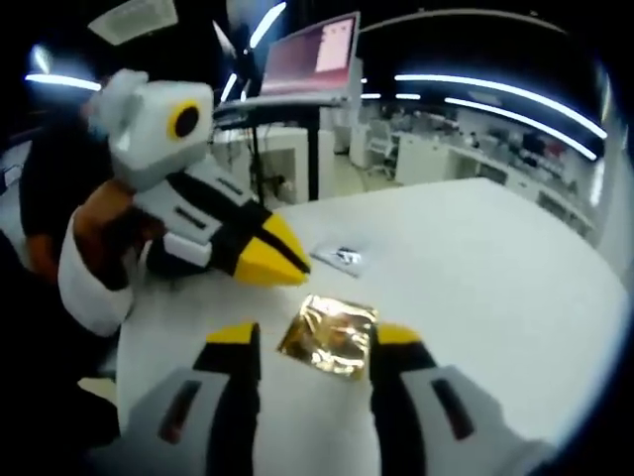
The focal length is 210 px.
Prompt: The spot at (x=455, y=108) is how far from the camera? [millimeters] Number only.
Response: 2971

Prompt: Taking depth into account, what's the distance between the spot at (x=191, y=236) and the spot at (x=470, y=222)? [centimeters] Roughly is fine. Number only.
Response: 40

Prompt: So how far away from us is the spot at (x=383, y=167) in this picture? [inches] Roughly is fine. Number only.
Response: 122

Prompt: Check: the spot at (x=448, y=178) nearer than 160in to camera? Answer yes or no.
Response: yes

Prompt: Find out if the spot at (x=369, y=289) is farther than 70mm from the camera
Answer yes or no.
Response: yes

